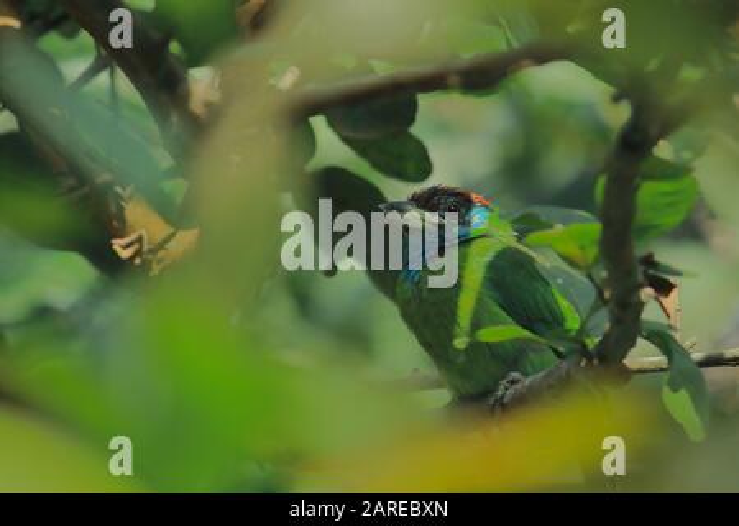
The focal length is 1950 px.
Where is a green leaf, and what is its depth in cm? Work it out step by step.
Pixel: (682, 383)
Edge pixels: (654, 322), (702, 439)
Size in the image = √((702 − 654)² + (439 − 322)²) = 126 px
Physical size ≈ 6.8 cm
Distance from the camera = focal length × physical size ÷ size in the image = 1950 × 6.8 ÷ 126 = 105.2 cm
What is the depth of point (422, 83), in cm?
131.4
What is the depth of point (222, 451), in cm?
76.6
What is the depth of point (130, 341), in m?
0.759
